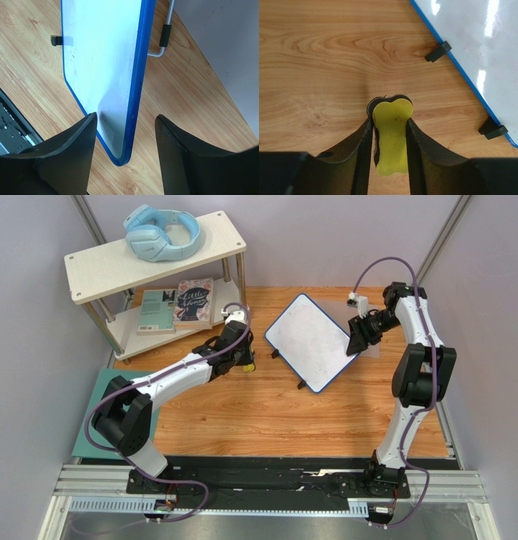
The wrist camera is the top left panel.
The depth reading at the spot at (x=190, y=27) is 20.8 cm.
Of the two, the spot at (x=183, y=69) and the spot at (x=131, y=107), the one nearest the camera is the spot at (x=131, y=107).
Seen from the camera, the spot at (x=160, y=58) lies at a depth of 23.6 cm.
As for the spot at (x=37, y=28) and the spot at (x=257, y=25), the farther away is the spot at (x=37, y=28).
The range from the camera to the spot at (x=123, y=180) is 34.1 cm.
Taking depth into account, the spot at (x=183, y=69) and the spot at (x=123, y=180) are 24.4 cm apart.
